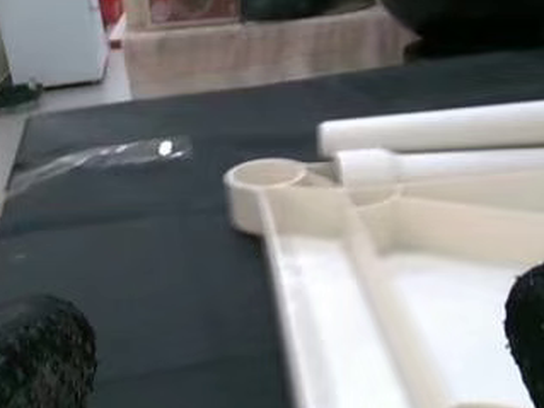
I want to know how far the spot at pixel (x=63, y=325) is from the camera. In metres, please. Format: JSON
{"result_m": 0.090}
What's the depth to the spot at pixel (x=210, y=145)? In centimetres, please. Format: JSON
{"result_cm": 61.5}
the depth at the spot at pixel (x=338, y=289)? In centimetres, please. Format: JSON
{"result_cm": 34.9}
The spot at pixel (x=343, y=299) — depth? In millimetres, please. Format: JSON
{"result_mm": 337}
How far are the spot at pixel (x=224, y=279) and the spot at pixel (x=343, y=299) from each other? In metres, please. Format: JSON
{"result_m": 0.087}
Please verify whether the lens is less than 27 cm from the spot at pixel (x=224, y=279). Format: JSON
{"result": false}
